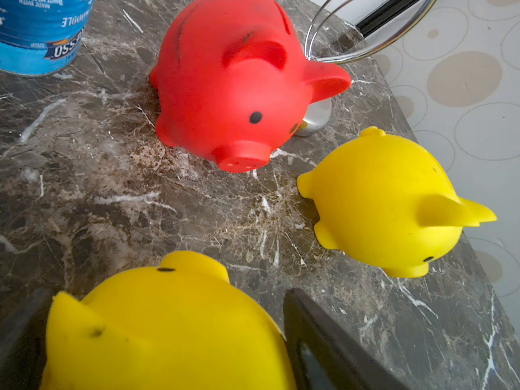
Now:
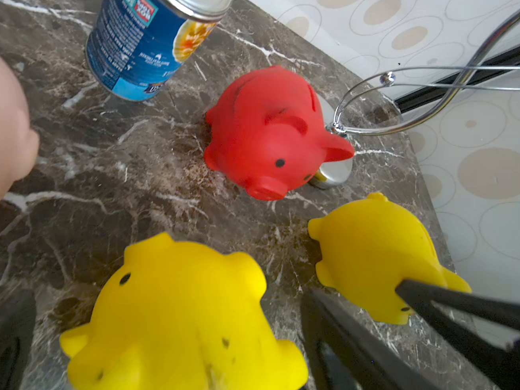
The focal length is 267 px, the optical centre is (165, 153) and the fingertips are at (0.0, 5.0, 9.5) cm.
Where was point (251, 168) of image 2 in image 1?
[218, 133]
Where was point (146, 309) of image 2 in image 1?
out of view
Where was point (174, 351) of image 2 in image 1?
out of view
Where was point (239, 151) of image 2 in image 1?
[198, 113]
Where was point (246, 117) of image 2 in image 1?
[198, 62]
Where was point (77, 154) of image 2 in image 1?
out of view
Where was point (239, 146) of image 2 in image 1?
[197, 106]
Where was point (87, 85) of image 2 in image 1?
out of view
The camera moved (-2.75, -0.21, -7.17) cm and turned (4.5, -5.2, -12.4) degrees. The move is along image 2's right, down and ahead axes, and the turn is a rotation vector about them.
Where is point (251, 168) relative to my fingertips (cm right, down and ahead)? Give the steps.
Match in image 1: (218, 133)
Lens distortion: small
With the camera's turn undone = (218, 133) rotated by (-4.5, 5.2, 12.4) degrees = (244, 168)
Shift in x = 244 - 251 = -7 px, too small to triangulate
Estimated depth ≈ 22.9 cm
Right of the camera = (x - centre x) * depth / focal length = (251 - 165) * 22.9 / 267 = 7.4 cm
Down from the camera = (y - centre y) * depth / focal length = (168 - 153) * 22.9 / 267 = 1.3 cm
From the fingertips = (right, down, depth) - fingertips = (7.4, 1.3, 22.9) - (0.0, 5.0, 9.5) = (7.4, -3.7, 13.4) cm
Between the fingers? no
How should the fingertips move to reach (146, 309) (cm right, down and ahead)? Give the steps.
Match in image 1: out of view, so can't triangulate
Estimated depth ≈ 13.1 cm
Right of the camera ≈ -1.0 cm
Down from the camera ≈ 7.2 cm
From the fingertips = (right, down, depth) - fingertips = (-1.0, 7.2, 13.1) - (0.0, 5.0, 9.5) = (-1.0, 2.2, 3.6) cm
Between the fingers? no
